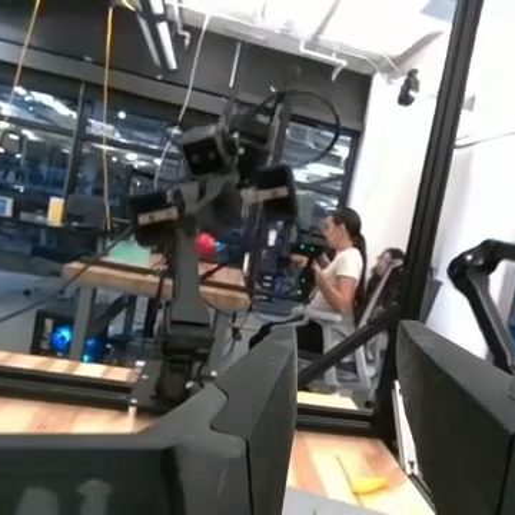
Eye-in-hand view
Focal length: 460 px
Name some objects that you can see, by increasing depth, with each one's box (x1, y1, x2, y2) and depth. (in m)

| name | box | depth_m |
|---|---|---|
| wooden workbench | [62, 253, 250, 312] | 1.945 |
| office chair | [30, 193, 106, 275] | 3.577 |

